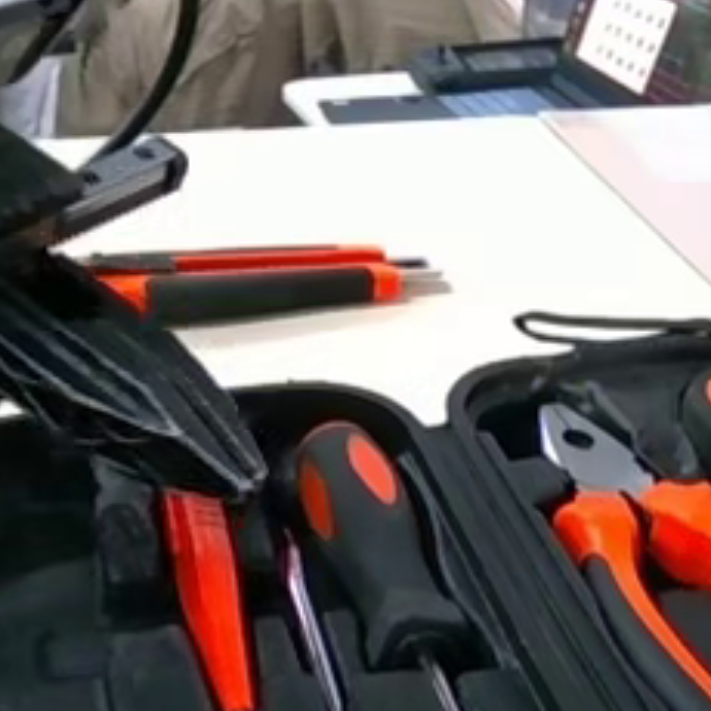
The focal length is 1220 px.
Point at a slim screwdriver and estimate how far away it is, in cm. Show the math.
Pixel: (360, 514)
Edges: (381, 669), (465, 630)
Size in the image = √((465 - 381)² + (669 - 630)²) = 93 px
Actual size ≈ 2.0 cm
Distance from the camera = focal length · actual size / size in the image = 1220 · 2.0 / 93 = 26.2 cm
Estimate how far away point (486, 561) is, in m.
0.278
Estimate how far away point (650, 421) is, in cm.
33.9
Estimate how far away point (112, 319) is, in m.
0.280
